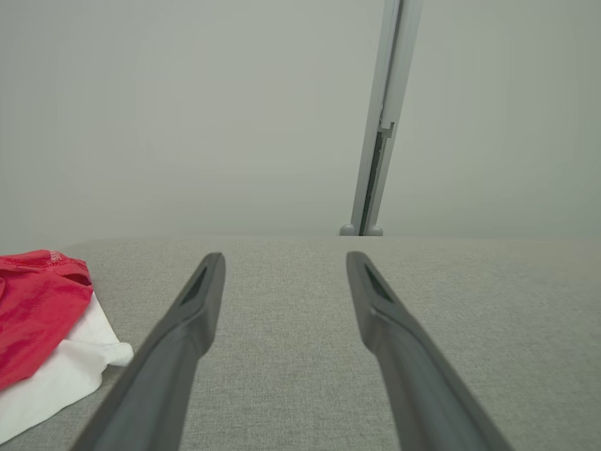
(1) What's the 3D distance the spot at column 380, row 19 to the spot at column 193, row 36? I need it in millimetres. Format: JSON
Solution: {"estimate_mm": 380}
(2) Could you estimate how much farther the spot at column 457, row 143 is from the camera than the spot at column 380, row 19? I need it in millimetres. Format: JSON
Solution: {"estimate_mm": 116}
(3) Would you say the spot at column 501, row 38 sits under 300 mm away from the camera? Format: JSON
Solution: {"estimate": false}
